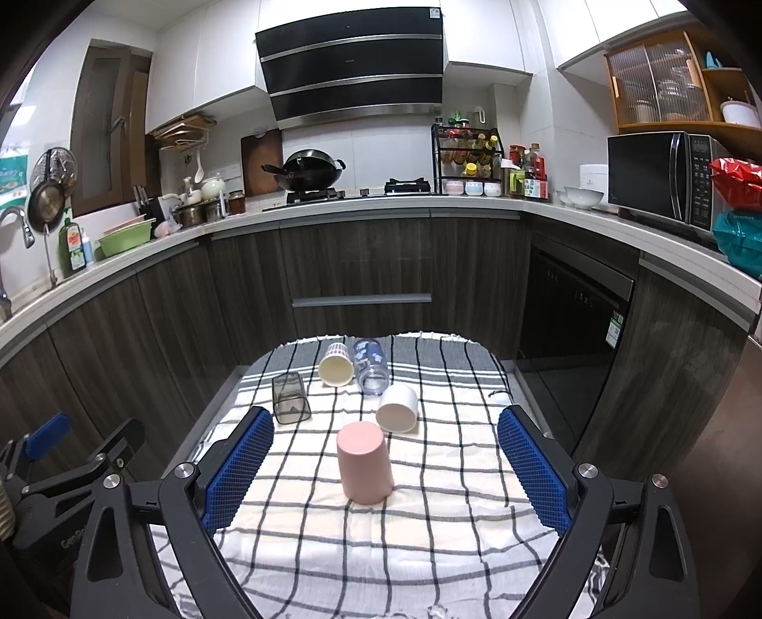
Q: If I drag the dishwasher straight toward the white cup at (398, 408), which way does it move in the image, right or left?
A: Left
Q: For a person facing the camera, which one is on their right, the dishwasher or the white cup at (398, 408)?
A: The white cup
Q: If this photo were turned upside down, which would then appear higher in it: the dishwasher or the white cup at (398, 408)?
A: The white cup
